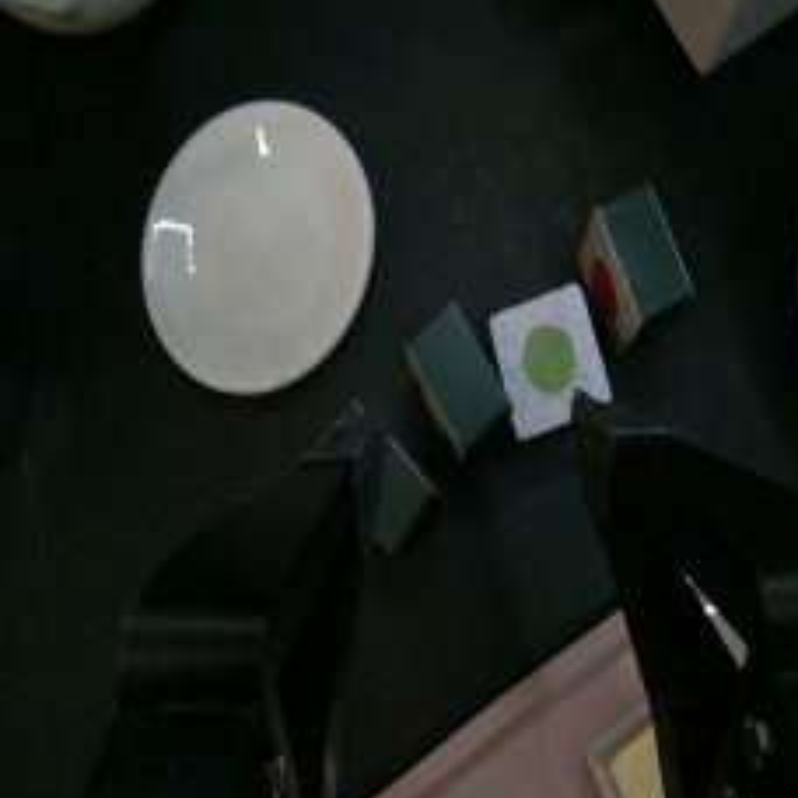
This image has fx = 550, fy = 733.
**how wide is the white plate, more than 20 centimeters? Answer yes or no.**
No

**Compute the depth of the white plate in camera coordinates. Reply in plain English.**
Maybe 23.0 centimeters.

